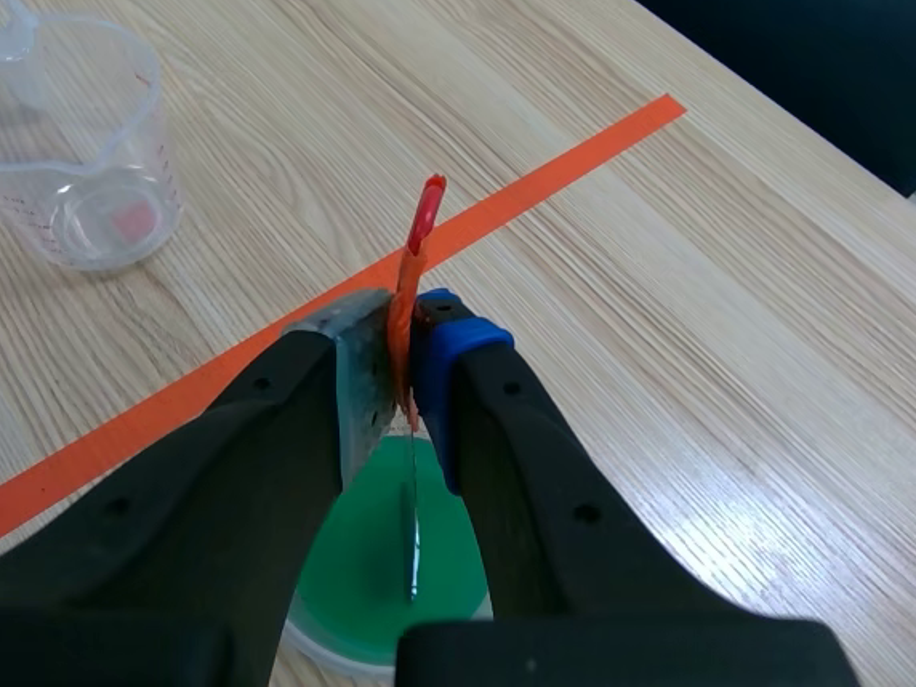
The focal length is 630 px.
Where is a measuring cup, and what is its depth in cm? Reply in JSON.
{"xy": [55, 130], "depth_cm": 34.3}
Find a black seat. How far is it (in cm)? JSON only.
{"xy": [827, 18], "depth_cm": 43.7}
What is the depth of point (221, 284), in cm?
31.2
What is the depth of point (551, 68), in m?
0.427
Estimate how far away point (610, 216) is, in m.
0.366
